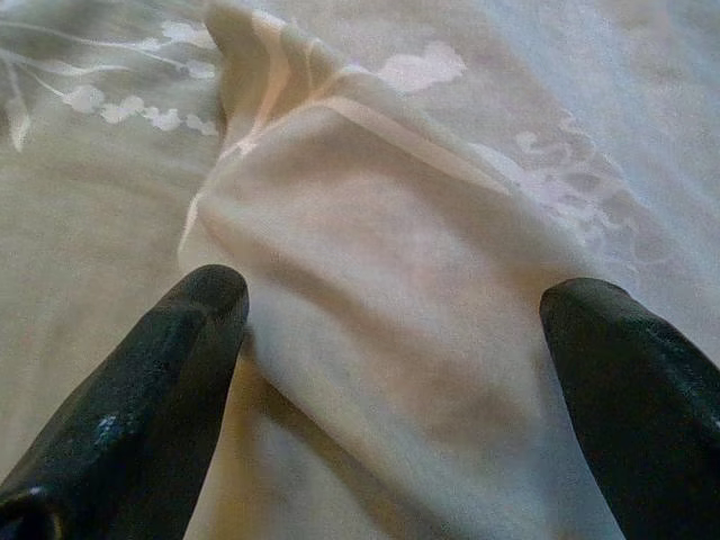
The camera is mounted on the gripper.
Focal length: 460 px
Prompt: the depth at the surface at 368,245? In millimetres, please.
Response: around 108 mm

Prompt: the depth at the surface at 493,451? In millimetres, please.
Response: around 90 mm

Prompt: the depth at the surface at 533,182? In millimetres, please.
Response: around 121 mm

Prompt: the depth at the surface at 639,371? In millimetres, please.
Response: around 68 mm

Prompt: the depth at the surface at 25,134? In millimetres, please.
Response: around 177 mm

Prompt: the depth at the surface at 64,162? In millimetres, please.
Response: around 179 mm

